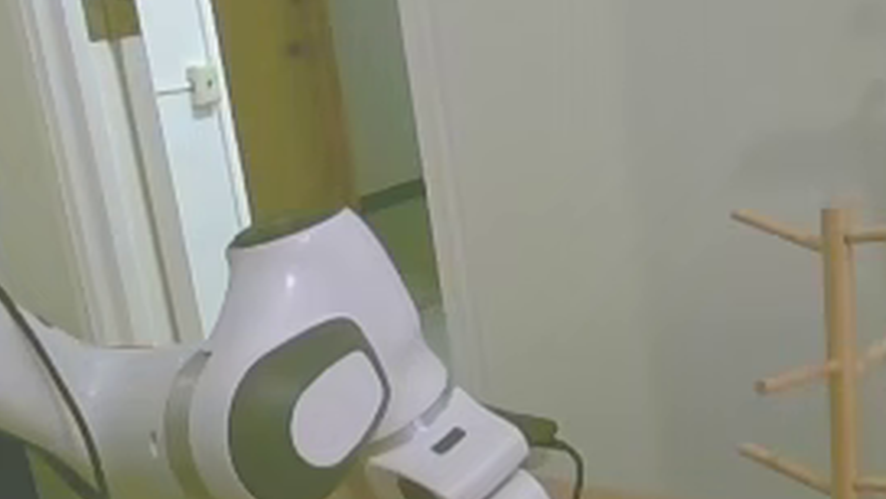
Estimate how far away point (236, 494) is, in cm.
64.1
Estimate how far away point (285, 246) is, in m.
0.682
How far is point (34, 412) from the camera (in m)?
0.660
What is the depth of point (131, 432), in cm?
67.0
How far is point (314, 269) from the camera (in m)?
0.684
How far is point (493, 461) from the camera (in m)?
0.715
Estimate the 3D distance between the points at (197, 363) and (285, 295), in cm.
5.7
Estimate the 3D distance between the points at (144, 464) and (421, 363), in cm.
16.4
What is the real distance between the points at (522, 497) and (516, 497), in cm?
0.4
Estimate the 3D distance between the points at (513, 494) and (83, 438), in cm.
23.7
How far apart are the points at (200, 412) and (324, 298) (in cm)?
9.1
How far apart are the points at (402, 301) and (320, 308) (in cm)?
6.1
